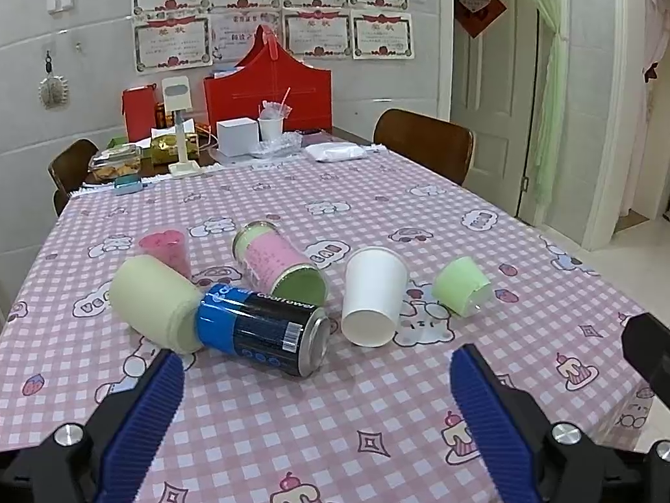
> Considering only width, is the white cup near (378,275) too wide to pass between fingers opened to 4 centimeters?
Yes.
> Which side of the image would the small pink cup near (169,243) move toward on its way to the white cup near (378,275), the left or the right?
Right.
